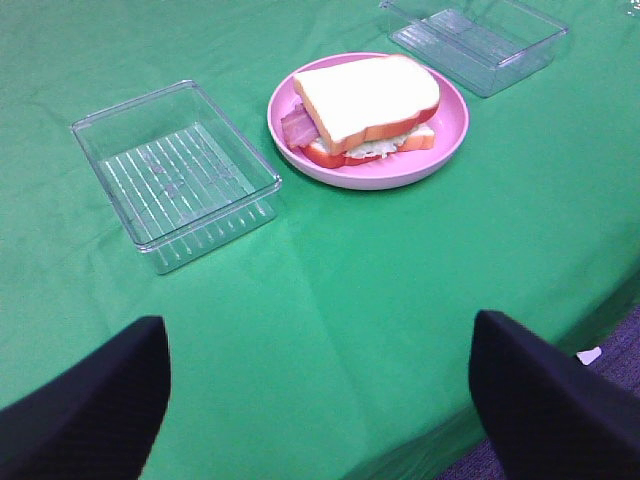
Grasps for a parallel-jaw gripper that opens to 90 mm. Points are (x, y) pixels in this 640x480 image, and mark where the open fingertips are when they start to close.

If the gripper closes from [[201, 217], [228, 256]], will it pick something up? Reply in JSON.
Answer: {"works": true}

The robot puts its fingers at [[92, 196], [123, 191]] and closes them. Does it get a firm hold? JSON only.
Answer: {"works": true}

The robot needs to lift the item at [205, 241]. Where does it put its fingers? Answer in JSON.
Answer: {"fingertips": [[216, 152], [248, 135]]}

